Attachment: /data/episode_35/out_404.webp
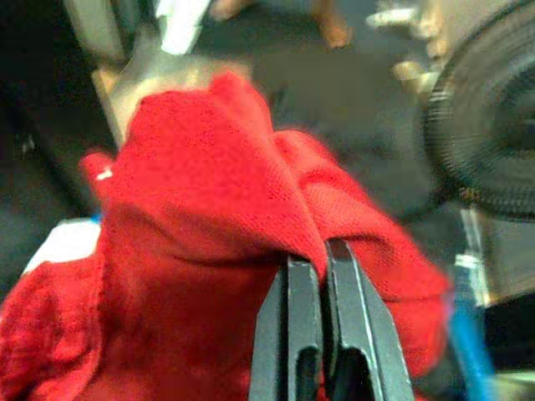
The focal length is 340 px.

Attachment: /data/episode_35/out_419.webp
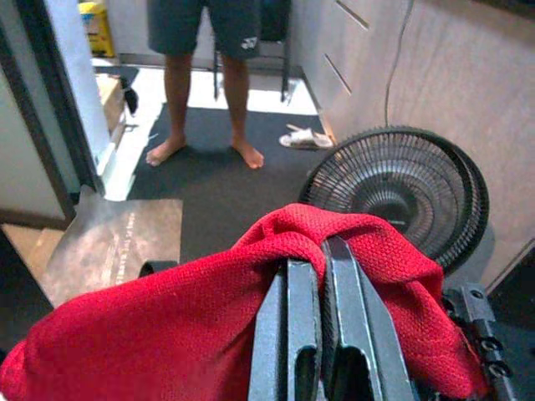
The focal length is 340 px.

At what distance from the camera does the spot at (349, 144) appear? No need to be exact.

Approximately 560 mm

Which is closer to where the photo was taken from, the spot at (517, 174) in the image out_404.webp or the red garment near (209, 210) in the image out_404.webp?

The red garment near (209, 210) in the image out_404.webp

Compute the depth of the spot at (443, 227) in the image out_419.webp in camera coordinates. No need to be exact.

Approximately 598 mm

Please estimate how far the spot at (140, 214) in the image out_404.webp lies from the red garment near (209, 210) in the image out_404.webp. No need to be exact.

Approximately 37 mm

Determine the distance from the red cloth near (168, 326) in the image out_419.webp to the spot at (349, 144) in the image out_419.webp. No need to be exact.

Approximately 497 mm

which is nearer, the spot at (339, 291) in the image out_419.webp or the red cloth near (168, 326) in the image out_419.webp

The spot at (339, 291) in the image out_419.webp

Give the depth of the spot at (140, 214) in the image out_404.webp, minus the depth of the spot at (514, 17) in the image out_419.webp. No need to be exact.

-489 mm

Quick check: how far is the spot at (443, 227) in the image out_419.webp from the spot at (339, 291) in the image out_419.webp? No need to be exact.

Approximately 595 mm

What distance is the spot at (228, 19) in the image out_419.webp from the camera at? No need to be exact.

Approximately 1081 mm

